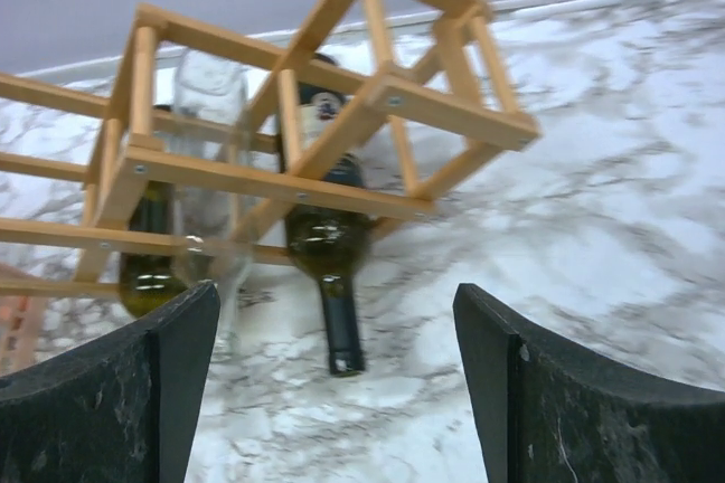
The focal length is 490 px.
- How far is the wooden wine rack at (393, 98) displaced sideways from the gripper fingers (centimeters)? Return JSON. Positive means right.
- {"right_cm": 2.6}
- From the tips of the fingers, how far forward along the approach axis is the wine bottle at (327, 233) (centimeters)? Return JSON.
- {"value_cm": 16.3}
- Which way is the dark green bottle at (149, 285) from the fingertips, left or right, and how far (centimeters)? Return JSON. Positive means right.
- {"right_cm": -16.2}
